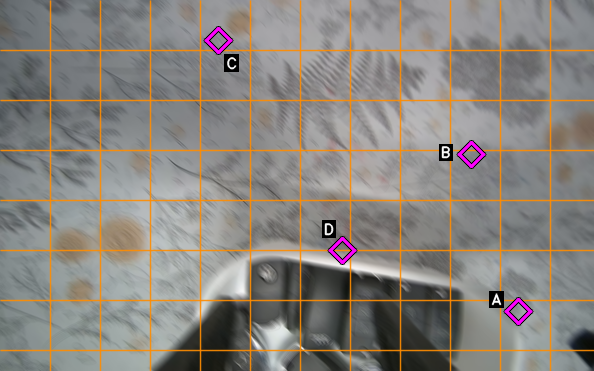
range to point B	22.1 cm
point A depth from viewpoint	23.6 cm
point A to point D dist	21.9 cm
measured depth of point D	21.0 cm
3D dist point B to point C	27.4 cm
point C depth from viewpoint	18.8 cm
